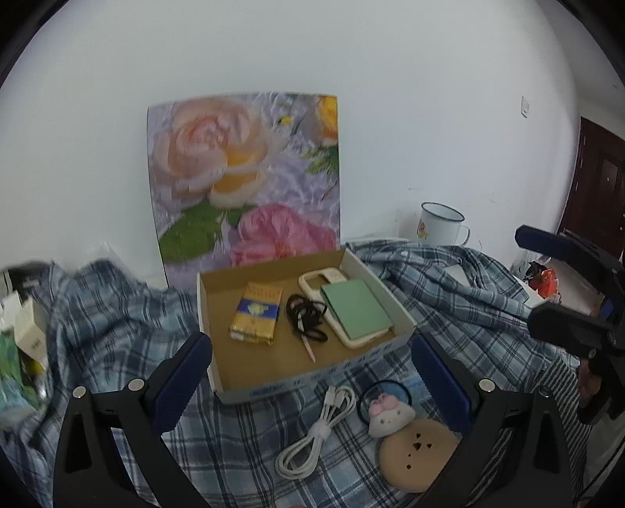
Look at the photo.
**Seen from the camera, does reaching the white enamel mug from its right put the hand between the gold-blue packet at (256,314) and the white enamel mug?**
No

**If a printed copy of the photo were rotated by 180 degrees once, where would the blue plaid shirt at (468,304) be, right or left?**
Left

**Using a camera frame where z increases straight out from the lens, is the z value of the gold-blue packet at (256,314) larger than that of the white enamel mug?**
No

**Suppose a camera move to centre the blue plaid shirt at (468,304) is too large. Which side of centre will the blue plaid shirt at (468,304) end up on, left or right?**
Left

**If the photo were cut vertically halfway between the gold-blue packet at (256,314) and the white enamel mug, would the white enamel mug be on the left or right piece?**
Right

